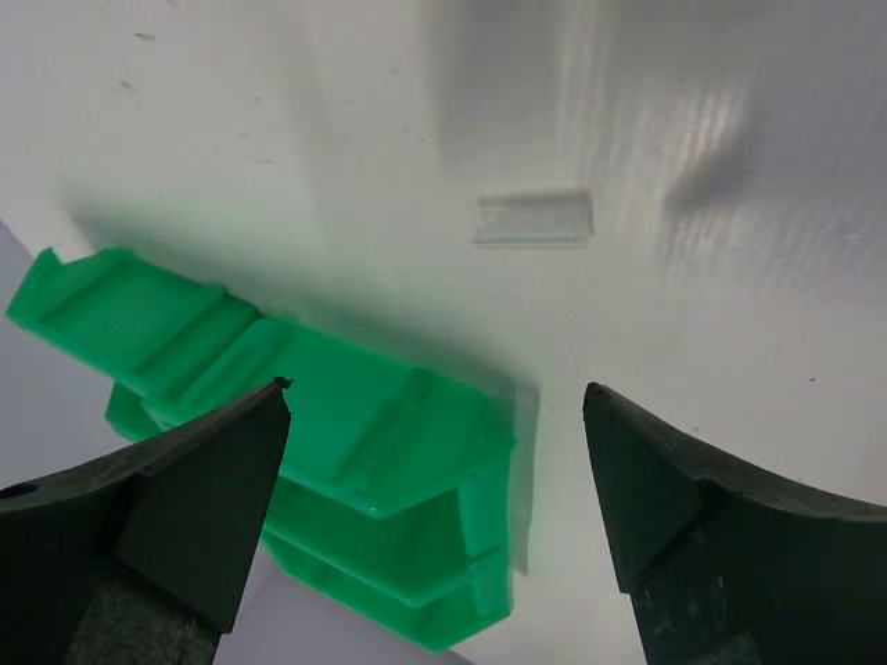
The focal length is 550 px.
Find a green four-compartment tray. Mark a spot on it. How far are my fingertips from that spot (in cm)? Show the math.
Where the fingertips would meet: at (434, 398), depth ≈ 14.9 cm
Green four-compartment tray: at (367, 419), depth ≈ 25.2 cm
Forward = object depth − fingertip depth = 25.2 − 14.9 = 10.3 cm
Right of the fingertips ≈ -3.5 cm
Down from the fingertips ≈ 2.3 cm
Distance = √(forward² + right² + down²) = √(10.3² + (-3.5)² + 2.3²) = 11.1 cm
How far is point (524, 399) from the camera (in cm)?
25.2
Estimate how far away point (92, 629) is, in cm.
7.2
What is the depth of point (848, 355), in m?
0.155
